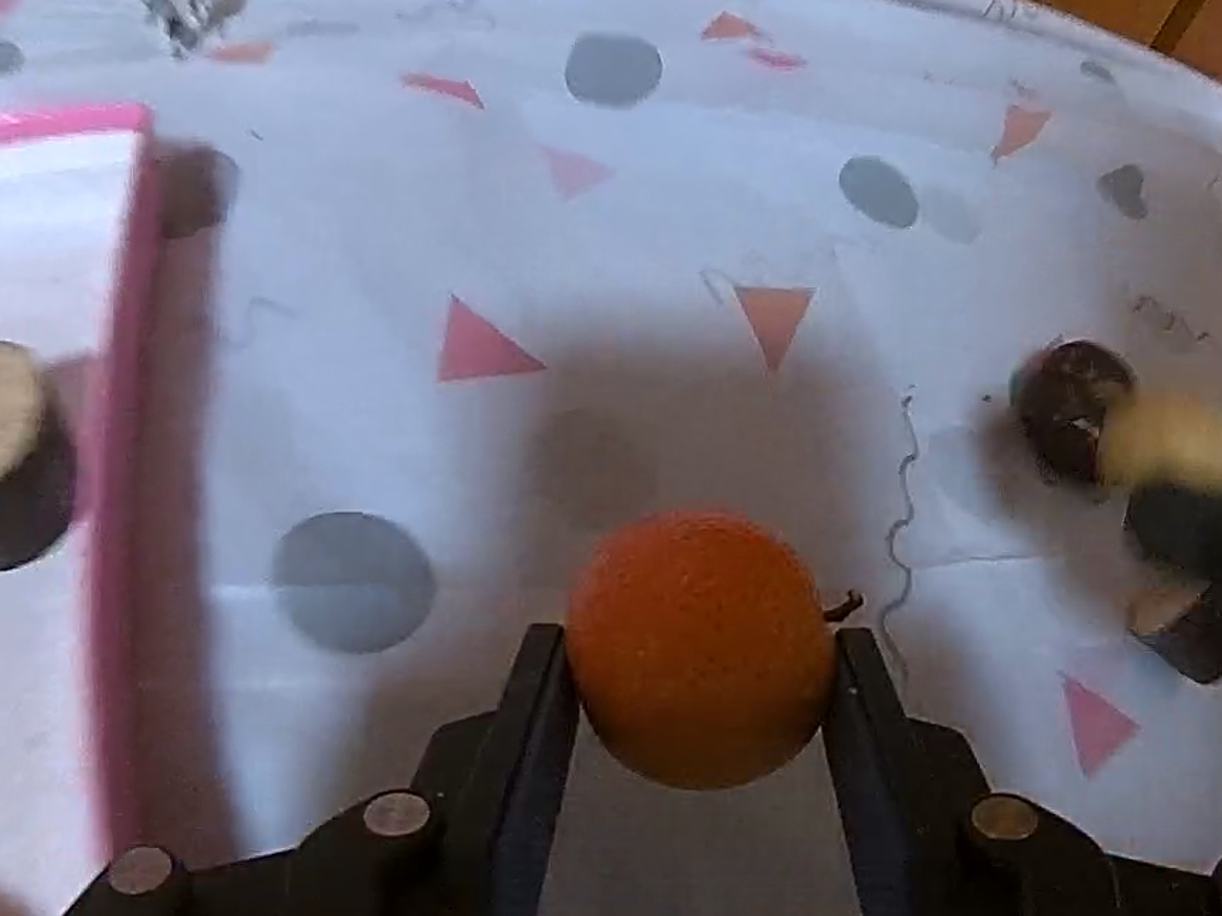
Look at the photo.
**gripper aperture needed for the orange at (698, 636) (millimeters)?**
33 mm

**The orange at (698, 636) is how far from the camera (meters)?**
0.105 m

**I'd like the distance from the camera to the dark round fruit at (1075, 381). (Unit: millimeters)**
230 mm

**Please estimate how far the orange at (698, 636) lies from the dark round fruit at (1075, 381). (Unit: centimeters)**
16.8 cm

